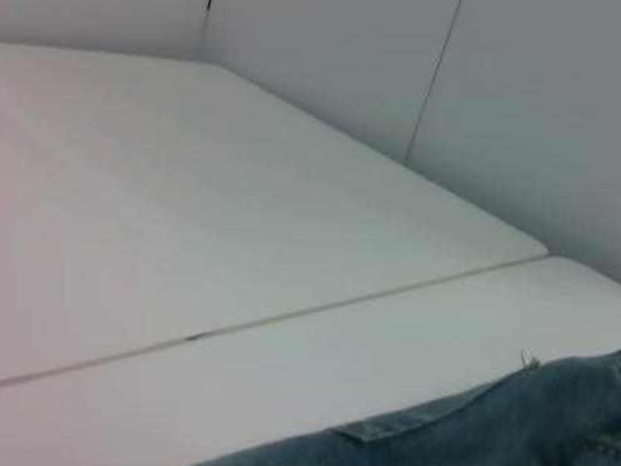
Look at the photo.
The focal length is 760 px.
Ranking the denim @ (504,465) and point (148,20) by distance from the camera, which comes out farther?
Point (148,20)

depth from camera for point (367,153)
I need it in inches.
37.4 inches

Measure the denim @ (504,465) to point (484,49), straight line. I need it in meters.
0.599 meters

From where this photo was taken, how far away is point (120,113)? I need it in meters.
0.814 meters

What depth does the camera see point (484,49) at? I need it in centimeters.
87.5 centimeters

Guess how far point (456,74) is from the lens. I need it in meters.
0.902 meters

